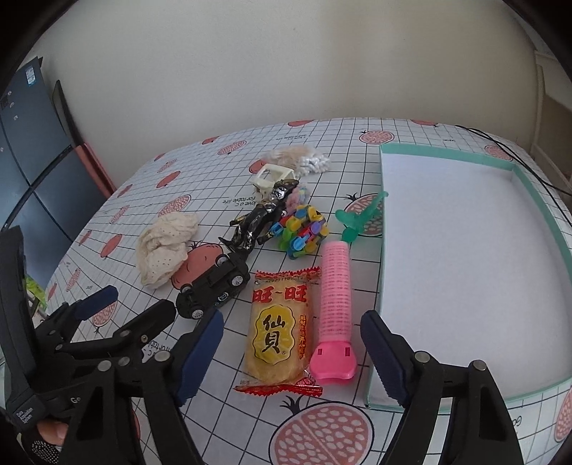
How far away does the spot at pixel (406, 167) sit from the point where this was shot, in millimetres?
About 248 mm.

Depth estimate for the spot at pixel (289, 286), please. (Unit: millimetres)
About 157 mm.

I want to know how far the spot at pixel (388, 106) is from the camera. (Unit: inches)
About 16.0 in.

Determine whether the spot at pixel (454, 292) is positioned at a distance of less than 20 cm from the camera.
Yep.

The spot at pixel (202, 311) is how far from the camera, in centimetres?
About 16.6 cm.

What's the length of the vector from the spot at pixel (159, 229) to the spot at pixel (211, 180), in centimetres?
About 18.3 cm.

